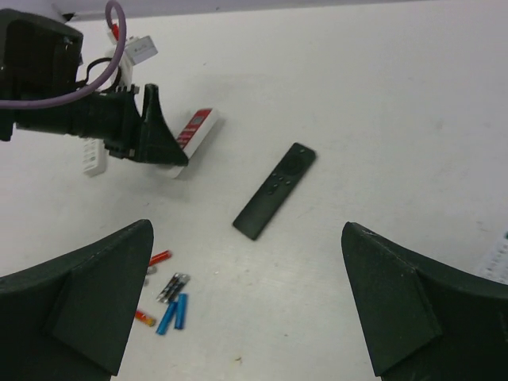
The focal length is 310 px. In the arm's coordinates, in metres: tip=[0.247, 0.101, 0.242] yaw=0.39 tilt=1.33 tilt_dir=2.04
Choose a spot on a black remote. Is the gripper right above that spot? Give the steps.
Black remote: at (259, 209)
Where the gripper would land: (313, 293)
Offset right in the picture ≈ -0.059 m
Offset up in the picture ≈ 0.105 m
Picture right, in the arm's axes = (cos(yaw), sin(yaw)) = (cos(0.39), sin(0.39)) = (0.925, 0.380)
Picture up, in the arm's axes = (-sin(yaw), cos(yaw)) = (-0.380, 0.925)
Move = offset right · picture right + offset up · picture up = -0.059 · (0.925, 0.380) + 0.105 · (-0.380, 0.925) = (-0.094, 0.075) m
Target = tip + move = (0.247, 0.101) + (-0.094, 0.075) = (0.153, 0.176) m
Distance to move = √((-0.094)² + 0.075²) = 0.120 m
Lined up (within 0.02 m)? 0.120 ≥ 0.02, so no
